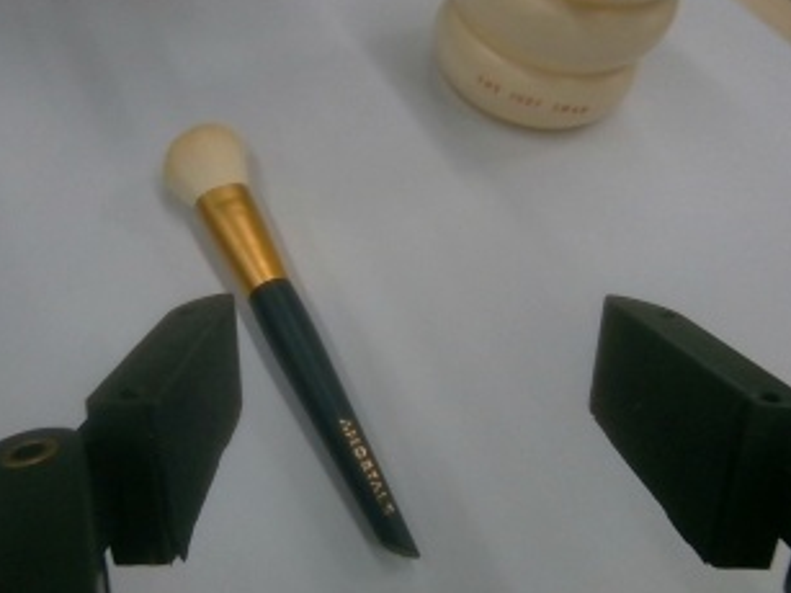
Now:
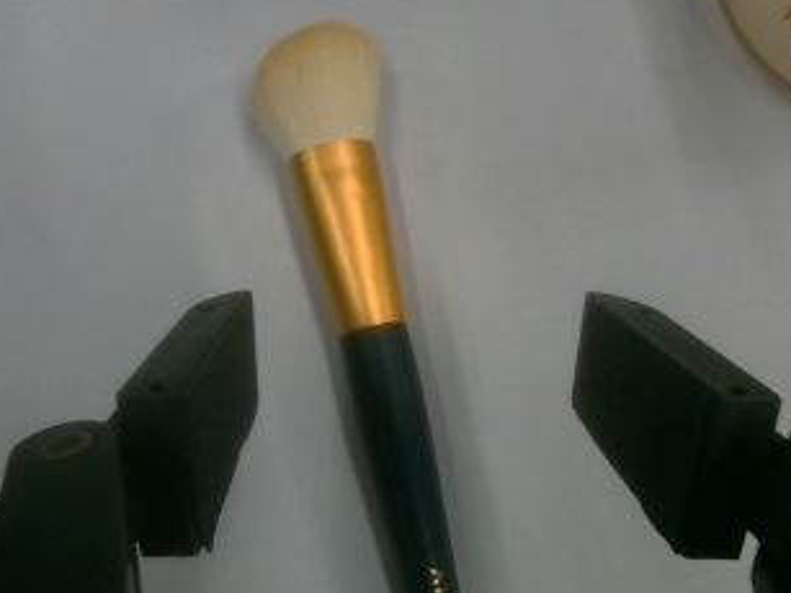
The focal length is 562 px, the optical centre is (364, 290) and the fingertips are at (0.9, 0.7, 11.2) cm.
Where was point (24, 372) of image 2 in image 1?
[14, 383]
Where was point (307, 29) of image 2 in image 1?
[193, 129]
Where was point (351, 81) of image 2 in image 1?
[226, 151]
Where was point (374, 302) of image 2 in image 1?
[264, 265]
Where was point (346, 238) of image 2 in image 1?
[239, 237]
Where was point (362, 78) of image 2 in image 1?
[233, 150]
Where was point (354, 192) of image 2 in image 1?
[239, 210]
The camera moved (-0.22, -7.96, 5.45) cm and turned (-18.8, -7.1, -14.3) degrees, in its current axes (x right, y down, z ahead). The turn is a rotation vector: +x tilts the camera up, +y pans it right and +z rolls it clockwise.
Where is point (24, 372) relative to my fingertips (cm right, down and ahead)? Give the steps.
In image 1: (14, 383)
Lens distortion: small
With the camera's turn undone = (14, 383) rotated by (18.8, 7.1, 14.3) degrees = (108, 121)
Parallax in y = 121 - 372 = -251 px
Pixels from centre = 121 - 290 = -169 px
Depth = (focal length * move down - pixels from centre * move ahead) / parallax = (562 * (-7.96) - (-169) * 5.45) / (-251) = (-4473.52 - (-921.05)) / (-251) = -3552.47 / (-251) = 14.2 cm
Right of the camera = (x - centre x) * depth / focal length = (24 - 364) * 14.2 / 562 = -8.6 cm
Down from the camera = (y - centre y) * depth / focal length = (372 - 290) * 14.2 / 562 = 2.1 cm
From the fingertips = (right, down, depth) - fingertips = (-8.6, 2.1, 14.2) - (0.9, 0.7, 11.2) = (-9.5, 1.4, 3.0) cm
Would closing now pinch that exact spot? no
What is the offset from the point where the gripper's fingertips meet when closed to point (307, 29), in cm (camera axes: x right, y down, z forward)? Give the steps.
In image 1: (193, 129)
Lens distortion: small
With the camera's turn undone = (193, 129) rotated by (18.8, 7.1, 14.3) degrees = (320, -128)
Parallax in y = -128 - 29 = -157 px
Pixels from centre = -128 - 290 = -418 px
Depth = (focal length * move down - pixels from centre * move ahead) / parallax = (562 * (-7.96) - (-418) * 5.45) / (-157) = (-4473.52 - (-2278.1)) / (-157) = -2195.42 / (-157) = 14.0 cm
Right of the camera = (x - centre x) * depth / focal length = (307 - 364) * 14.0 / 562 = -1.4 cm
Down from the camera = (y - centre y) * depth / focal length = (29 - 290) * 14.0 / 562 = -6.5 cm
From the fingertips = (right, down, depth) - fingertips = (-1.4, -6.5, 14.0) - (0.9, 0.7, 11.2) = (-2.3, -7.2, 2.8) cm
Would closing now pinch that exact spot? no
